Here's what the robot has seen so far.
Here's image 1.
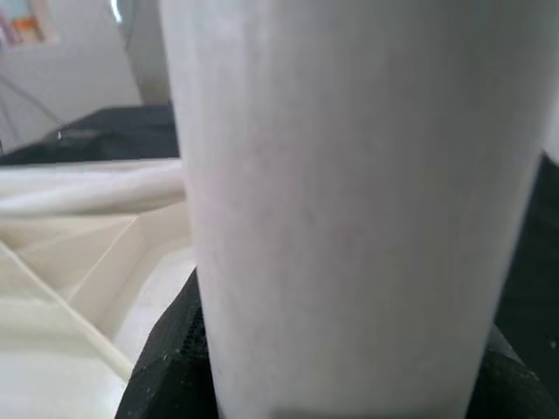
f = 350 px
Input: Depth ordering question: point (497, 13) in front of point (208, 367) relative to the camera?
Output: Yes.
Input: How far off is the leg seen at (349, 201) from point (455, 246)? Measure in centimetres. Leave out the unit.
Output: 1.7
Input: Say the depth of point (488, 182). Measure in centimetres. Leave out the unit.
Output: 4.7
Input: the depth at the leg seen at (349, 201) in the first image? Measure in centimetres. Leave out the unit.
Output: 4.6
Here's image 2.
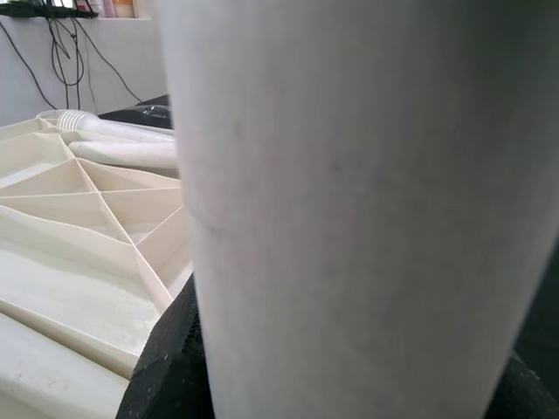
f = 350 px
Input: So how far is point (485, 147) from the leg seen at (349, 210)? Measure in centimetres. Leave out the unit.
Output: 1.9
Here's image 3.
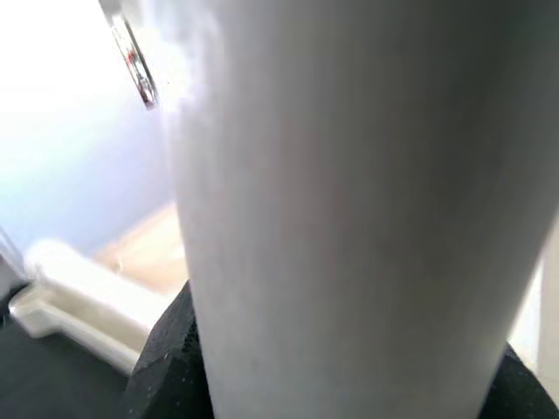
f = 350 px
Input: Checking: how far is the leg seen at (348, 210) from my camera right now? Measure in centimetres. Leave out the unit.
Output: 4.4
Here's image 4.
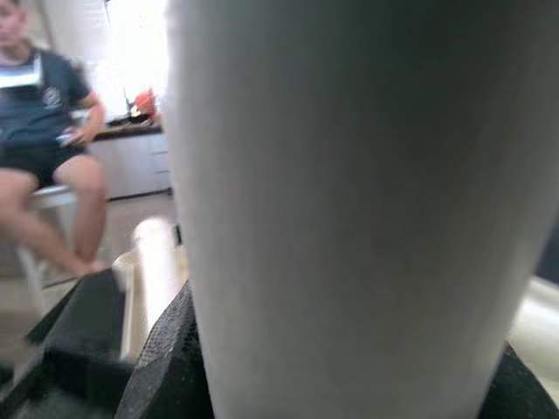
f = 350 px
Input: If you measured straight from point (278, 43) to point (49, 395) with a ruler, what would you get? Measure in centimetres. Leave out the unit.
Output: 36.1
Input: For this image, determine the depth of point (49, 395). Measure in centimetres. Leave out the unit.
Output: 29.1
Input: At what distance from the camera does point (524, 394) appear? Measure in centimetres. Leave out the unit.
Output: 6.0
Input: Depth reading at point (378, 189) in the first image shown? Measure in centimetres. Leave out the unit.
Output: 4.6
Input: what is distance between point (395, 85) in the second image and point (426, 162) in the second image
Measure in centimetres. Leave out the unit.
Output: 1.1
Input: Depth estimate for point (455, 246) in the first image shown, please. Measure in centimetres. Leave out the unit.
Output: 5.0
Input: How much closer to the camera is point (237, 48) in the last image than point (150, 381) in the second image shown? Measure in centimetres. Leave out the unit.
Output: 2.1
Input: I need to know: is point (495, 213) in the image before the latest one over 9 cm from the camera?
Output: No.
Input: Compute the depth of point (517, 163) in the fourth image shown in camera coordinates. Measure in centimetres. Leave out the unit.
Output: 4.2
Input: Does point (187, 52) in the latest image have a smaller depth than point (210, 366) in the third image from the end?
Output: Yes.
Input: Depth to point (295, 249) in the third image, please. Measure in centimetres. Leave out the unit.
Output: 4.7
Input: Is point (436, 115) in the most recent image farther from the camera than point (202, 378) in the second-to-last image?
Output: No.
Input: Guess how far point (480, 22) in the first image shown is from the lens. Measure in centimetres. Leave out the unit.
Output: 3.9
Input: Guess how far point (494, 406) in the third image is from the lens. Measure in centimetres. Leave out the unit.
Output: 6.1
